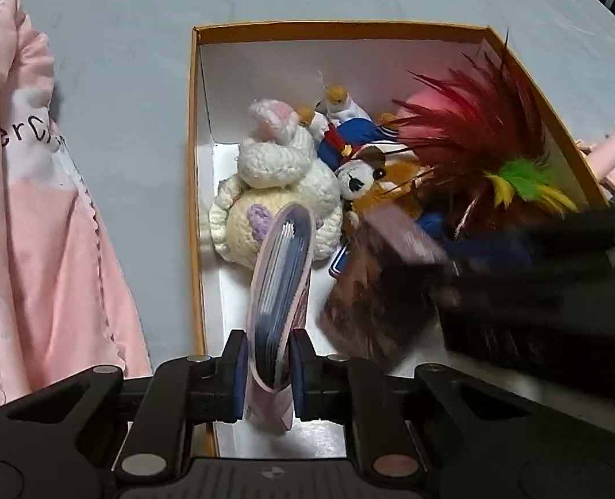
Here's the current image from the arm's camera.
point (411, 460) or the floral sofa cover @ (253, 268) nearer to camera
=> can't see any floral sofa cover
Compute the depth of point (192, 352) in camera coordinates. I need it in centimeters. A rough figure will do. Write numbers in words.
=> twenty-six centimetres
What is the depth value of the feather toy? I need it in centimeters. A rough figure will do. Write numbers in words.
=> twenty-four centimetres
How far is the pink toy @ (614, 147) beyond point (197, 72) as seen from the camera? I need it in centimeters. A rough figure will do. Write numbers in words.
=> eleven centimetres
